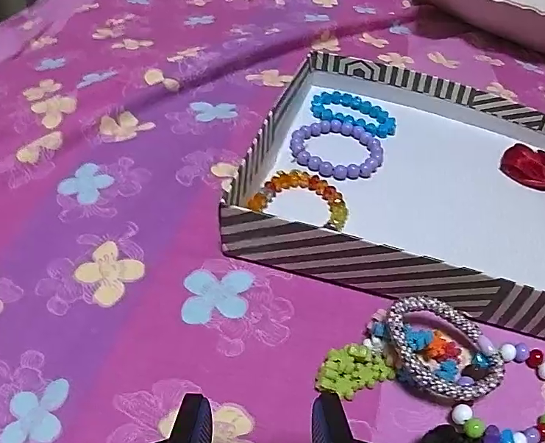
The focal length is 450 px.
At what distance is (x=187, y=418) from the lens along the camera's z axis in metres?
0.102

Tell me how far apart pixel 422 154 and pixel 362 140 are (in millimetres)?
49

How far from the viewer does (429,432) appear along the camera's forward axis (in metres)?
0.170

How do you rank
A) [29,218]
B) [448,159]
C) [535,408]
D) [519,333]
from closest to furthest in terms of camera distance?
[535,408] → [519,333] → [29,218] → [448,159]

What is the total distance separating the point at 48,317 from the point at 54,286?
21 mm

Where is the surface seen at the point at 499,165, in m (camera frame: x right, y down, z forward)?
(0.187, -0.052, 0.342)

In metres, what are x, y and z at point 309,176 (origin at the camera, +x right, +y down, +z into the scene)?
(0.024, -0.030, 0.296)

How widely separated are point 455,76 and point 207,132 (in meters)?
0.307

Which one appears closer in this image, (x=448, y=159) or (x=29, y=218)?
(x=29, y=218)

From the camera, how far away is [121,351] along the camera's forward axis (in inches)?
8.03

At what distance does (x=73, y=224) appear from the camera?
0.874 ft

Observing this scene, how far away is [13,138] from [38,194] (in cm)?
8.3

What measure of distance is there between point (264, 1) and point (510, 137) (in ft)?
1.372

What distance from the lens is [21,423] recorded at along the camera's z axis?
17.0 centimetres

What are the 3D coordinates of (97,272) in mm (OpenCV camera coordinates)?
(-98, 27, 239)

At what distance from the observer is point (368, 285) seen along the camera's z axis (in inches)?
9.18

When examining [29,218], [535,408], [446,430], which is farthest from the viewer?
[29,218]

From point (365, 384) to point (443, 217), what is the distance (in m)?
0.140

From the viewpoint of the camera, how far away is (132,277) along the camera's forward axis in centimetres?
23.8

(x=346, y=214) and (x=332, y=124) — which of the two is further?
(x=332, y=124)

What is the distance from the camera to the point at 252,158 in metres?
0.267

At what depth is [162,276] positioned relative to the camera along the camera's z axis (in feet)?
0.786

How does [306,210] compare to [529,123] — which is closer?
[306,210]
